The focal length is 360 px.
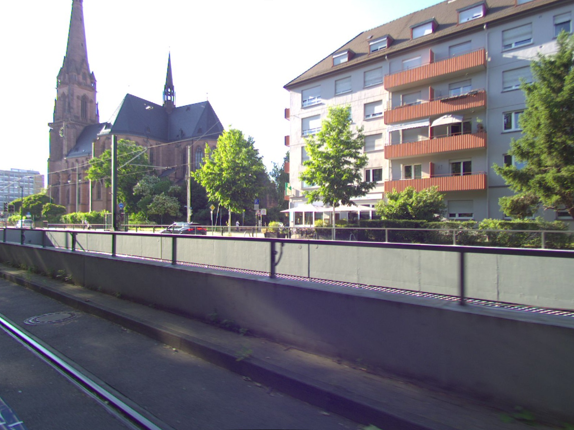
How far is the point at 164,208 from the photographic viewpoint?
58.9 meters

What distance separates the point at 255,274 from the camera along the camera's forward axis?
14939 millimetres

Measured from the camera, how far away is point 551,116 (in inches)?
740

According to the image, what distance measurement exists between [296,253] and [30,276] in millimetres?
8372

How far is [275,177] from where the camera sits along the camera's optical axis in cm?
6797

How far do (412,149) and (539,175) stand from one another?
10165mm

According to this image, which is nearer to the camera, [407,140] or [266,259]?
[266,259]

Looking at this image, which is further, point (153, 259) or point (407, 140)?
point (407, 140)

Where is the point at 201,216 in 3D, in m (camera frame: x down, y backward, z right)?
(0.32, -61.74, -15.01)

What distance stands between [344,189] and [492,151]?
1254cm

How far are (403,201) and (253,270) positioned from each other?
45.9 feet

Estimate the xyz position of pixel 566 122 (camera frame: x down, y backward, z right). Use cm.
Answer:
(-480, -1967, 1479)

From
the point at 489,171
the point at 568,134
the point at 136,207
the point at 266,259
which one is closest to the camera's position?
the point at 266,259

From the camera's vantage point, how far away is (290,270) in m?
13.8

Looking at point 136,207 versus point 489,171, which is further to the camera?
point 136,207

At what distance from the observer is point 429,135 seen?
1104 inches

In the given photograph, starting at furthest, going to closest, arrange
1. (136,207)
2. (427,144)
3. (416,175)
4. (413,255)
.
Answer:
1. (136,207)
2. (416,175)
3. (427,144)
4. (413,255)

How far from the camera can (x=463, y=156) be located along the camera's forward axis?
27.5 metres

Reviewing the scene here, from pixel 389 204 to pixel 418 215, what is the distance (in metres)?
2.21

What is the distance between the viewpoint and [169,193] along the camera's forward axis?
61553 millimetres

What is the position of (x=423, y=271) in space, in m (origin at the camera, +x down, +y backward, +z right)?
(1.62, -10.70, 3.99)

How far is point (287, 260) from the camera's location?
13873 millimetres

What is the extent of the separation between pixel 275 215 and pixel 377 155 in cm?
3644
